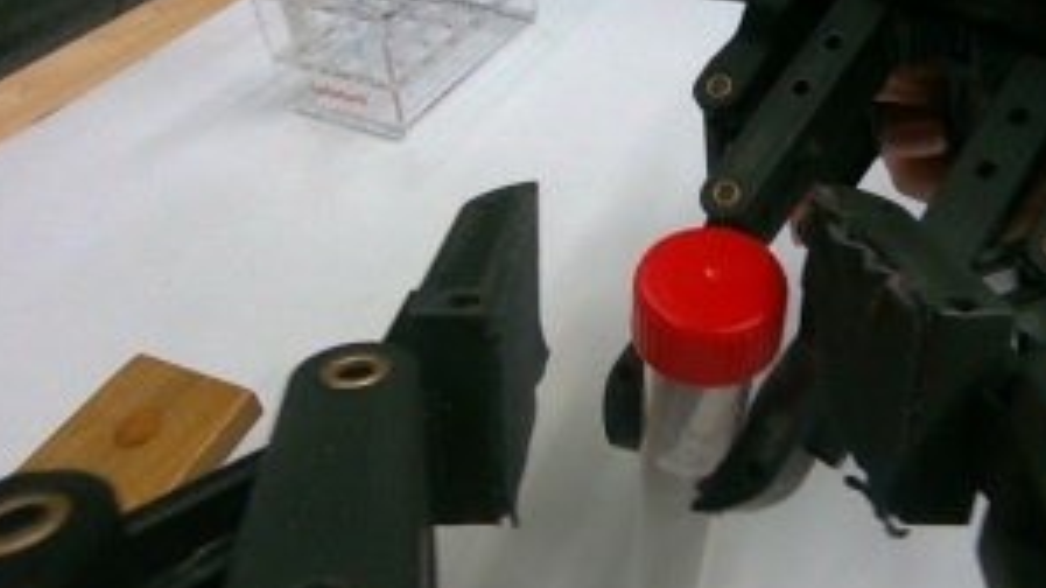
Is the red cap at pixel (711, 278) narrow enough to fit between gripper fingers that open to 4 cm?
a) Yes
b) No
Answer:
a
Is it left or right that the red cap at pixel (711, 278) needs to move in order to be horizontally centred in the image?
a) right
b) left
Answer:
b
